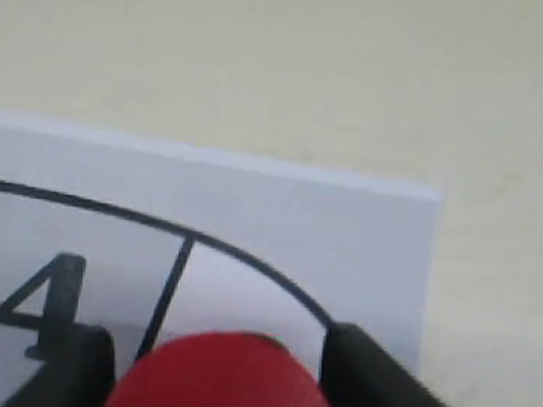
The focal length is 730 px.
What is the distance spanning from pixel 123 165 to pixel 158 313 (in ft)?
0.109

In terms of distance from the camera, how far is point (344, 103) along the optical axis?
165mm

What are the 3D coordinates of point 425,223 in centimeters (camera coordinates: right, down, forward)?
(3.2, 0.4, 16.0)

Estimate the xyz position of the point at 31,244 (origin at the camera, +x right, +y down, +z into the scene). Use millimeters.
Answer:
(-51, 9, 151)

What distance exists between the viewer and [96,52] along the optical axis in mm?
162

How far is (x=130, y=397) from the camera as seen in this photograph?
9.9cm

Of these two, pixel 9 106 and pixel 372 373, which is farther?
pixel 9 106

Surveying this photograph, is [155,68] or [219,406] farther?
[155,68]

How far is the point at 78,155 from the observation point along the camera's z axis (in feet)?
0.512

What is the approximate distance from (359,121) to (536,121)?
0.038 meters

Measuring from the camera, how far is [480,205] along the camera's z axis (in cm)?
16.2

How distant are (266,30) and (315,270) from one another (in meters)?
0.056

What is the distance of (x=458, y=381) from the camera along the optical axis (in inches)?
6.02

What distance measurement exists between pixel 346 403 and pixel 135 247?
6.6cm

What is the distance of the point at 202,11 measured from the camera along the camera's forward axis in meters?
0.167

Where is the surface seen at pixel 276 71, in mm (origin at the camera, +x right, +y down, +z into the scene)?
(1, -30, 165)

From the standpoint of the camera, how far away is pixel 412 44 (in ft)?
0.556

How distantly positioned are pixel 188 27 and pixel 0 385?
3.47 inches

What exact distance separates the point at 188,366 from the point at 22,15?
0.332 feet

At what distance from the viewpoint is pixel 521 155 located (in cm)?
16.5

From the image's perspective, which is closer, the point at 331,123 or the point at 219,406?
the point at 219,406
